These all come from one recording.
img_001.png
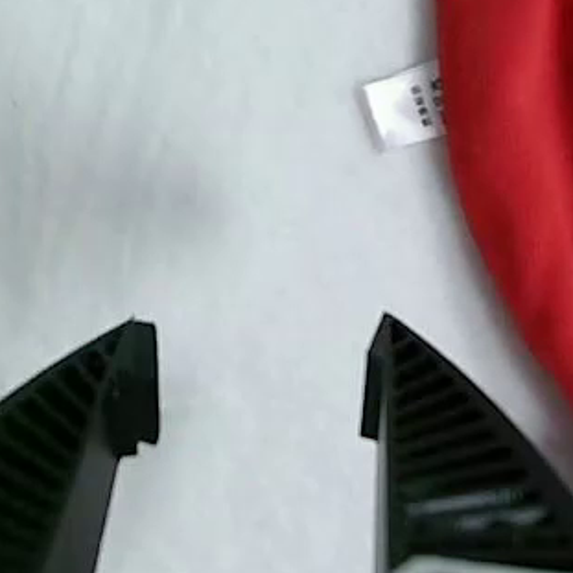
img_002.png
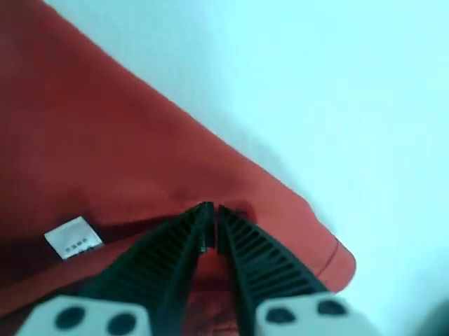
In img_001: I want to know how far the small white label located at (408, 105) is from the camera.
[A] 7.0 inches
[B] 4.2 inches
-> [A]
